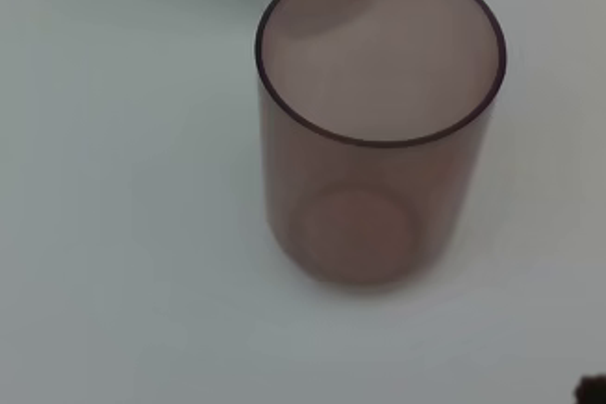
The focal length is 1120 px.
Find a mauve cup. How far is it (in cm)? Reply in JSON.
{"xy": [375, 119], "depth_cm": 36.8}
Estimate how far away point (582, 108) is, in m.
0.430
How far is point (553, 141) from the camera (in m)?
0.421
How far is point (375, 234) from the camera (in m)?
0.346
